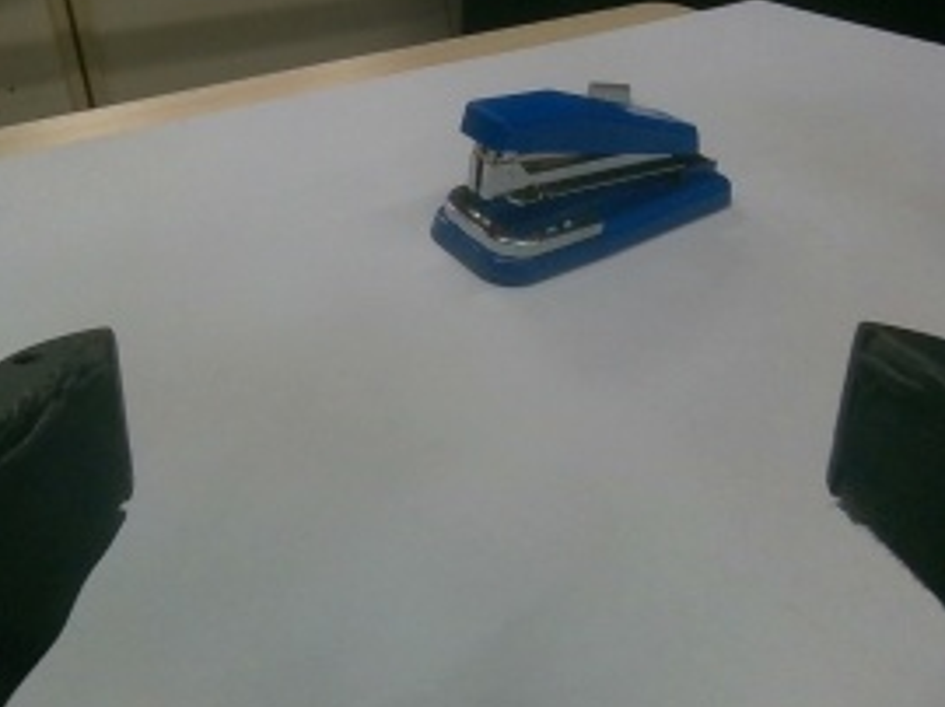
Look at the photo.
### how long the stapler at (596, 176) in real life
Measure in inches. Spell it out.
five inches

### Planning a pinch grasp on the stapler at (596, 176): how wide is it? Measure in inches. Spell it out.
three inches

